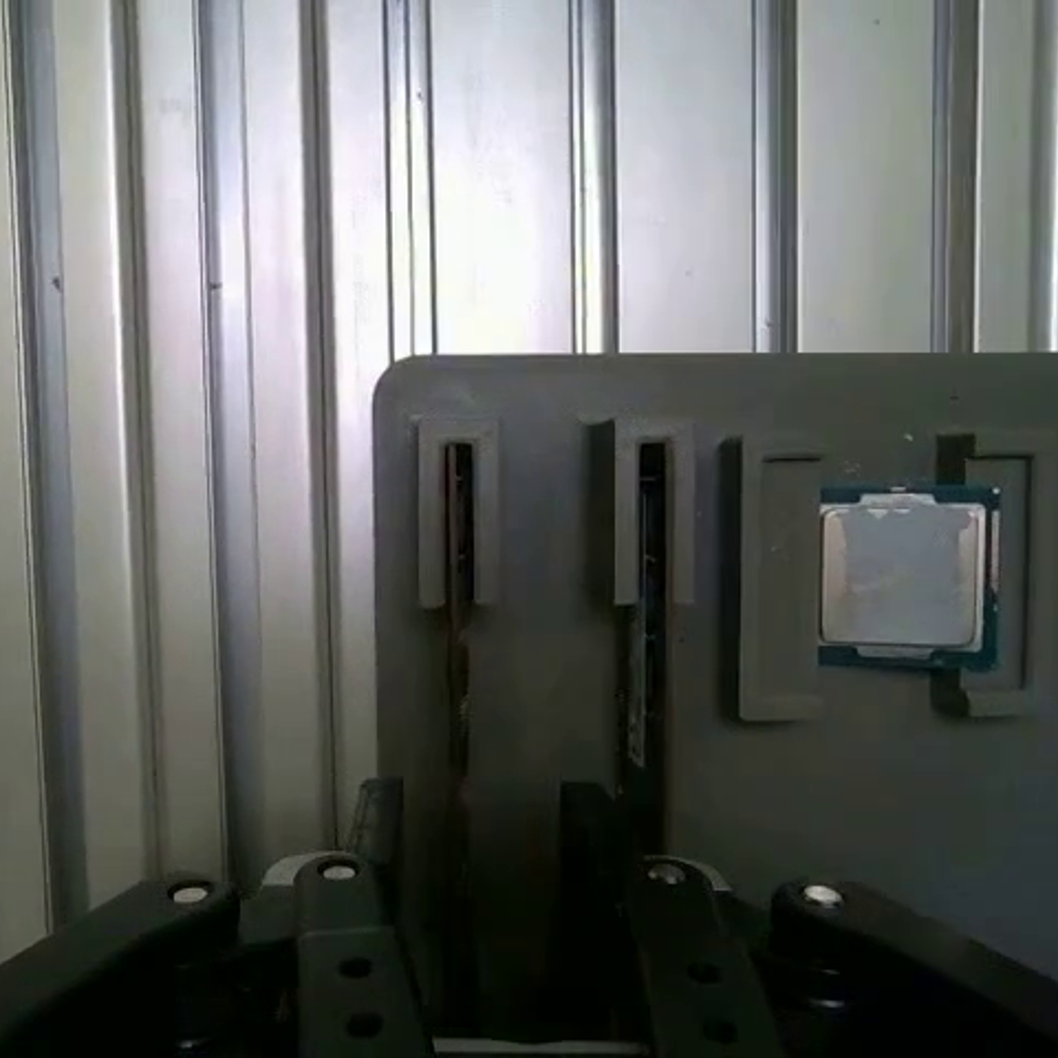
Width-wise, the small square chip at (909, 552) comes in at thirty-three millimetres.
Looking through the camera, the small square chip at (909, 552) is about one hundred seventy-five millimetres away.
